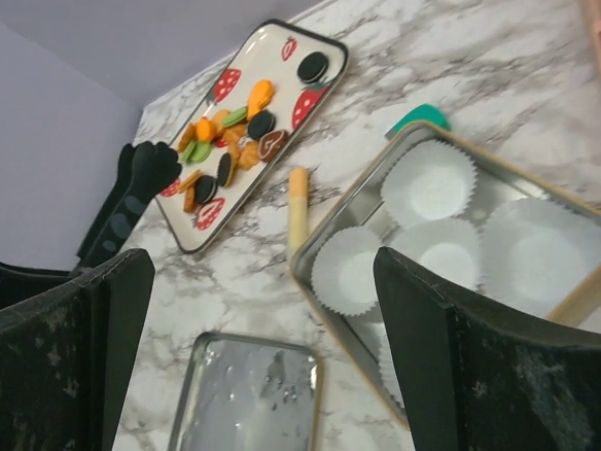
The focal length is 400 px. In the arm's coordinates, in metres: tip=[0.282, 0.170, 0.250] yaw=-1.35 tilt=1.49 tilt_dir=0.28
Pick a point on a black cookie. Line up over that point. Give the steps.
Black cookie: at (263, 122)
Where the gripper would land: (466, 367)
Offset right in the image ≈ -0.174 m
Offset up in the image ≈ 0.351 m
Image right, in the arm's axes = (cos(yaw), sin(yaw)) = (cos(-1.35), sin(-1.35)) = (0.219, -0.976)
Image up, in the arm's axes = (-sin(yaw), cos(yaw)) = (0.976, 0.219)
Move = offset right * image right + offset up * image up = -0.174 * (0.219, -0.976) + 0.351 * (0.976, 0.219) = (0.304, 0.247) m
Goal = tip + move = (0.282, 0.170) + (0.304, 0.247) = (0.586, 0.417) m
Length of the move = sqrt(0.304^2 + 0.247^2) = 0.392 m
Lined up already (within 0.02 m)? 0.392 >= 0.02, so no
